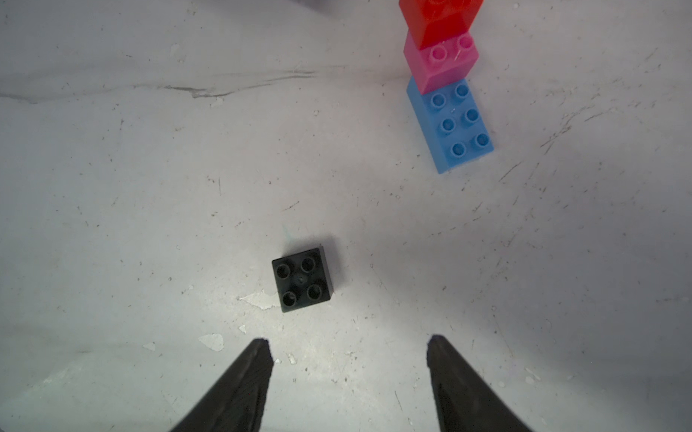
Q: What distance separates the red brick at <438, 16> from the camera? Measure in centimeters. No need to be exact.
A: 13 centimeters
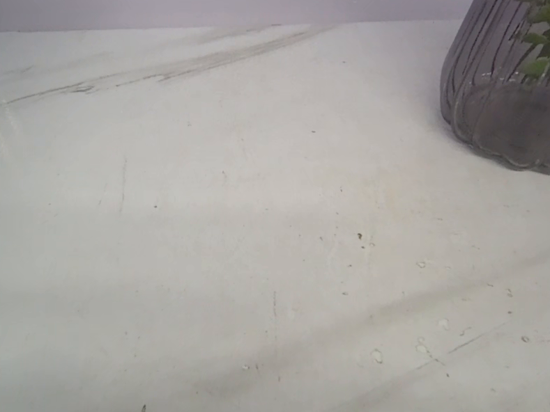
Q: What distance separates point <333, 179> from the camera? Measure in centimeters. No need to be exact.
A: 27 centimeters
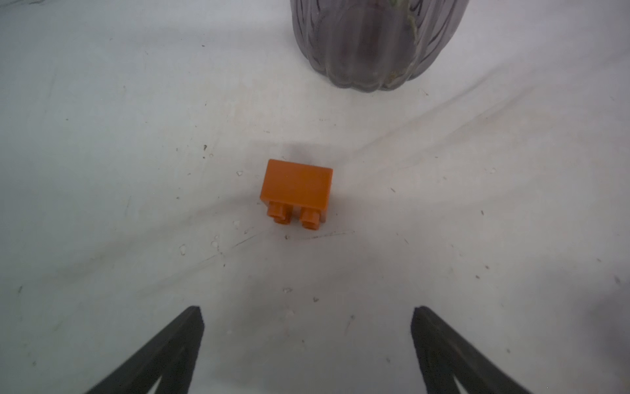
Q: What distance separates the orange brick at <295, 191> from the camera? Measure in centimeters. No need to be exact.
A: 10 centimeters
